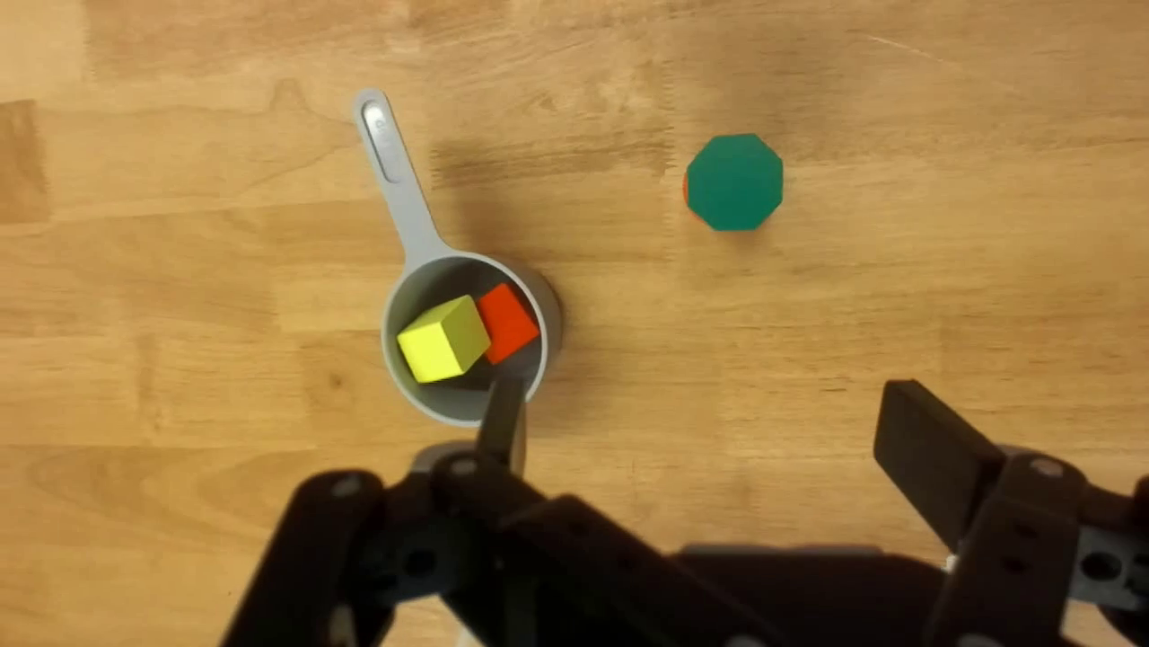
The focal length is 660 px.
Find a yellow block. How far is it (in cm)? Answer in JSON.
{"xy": [444, 342], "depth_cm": 32.0}
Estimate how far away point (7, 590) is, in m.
0.502
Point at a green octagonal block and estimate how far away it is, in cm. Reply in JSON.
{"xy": [736, 167], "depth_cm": 25.9}
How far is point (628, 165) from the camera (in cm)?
34.8
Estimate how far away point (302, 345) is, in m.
0.409
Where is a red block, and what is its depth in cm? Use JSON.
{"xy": [508, 322], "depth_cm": 34.2}
